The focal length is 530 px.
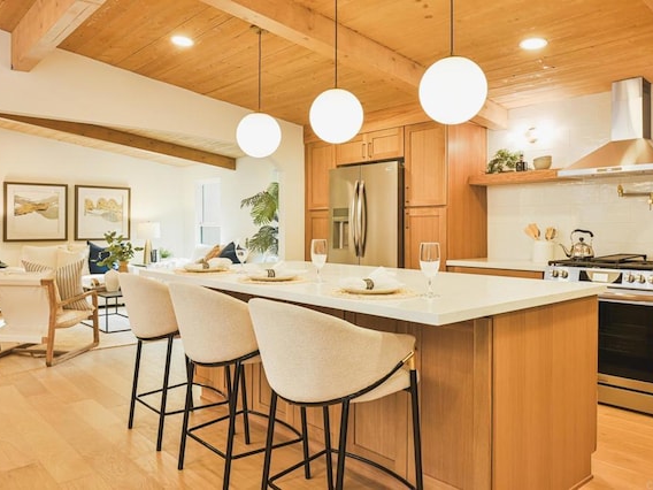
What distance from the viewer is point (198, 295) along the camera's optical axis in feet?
7.32

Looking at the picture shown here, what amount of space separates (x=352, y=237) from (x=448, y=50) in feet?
6.80

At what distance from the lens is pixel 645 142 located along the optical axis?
12.8ft

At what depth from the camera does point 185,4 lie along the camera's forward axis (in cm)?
347

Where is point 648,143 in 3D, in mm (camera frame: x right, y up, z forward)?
(2335, 737, 3903)

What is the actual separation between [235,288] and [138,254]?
705cm

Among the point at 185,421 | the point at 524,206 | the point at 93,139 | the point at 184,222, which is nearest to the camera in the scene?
the point at 185,421

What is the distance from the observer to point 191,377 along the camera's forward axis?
2.55 m

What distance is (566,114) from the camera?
4.54 metres

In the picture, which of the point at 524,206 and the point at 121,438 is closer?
the point at 121,438

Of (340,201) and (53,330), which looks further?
(340,201)

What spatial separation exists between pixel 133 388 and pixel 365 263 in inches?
104

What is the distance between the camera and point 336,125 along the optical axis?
2.86 metres

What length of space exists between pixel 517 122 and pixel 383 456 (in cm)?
357

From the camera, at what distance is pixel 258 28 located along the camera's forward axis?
374cm

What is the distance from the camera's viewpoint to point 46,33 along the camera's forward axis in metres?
3.46

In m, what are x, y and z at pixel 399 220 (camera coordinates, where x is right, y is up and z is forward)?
(0.68, 0.23, 4.96)

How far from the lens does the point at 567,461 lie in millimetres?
2251

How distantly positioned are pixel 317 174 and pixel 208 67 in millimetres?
1776

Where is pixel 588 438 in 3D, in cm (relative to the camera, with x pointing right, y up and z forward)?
(116, -86, 239)

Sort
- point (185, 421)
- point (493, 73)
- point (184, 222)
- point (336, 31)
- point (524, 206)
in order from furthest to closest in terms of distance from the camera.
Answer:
point (184, 222) > point (524, 206) > point (493, 73) > point (336, 31) > point (185, 421)

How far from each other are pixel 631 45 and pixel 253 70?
278 centimetres

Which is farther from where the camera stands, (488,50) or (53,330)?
(53,330)
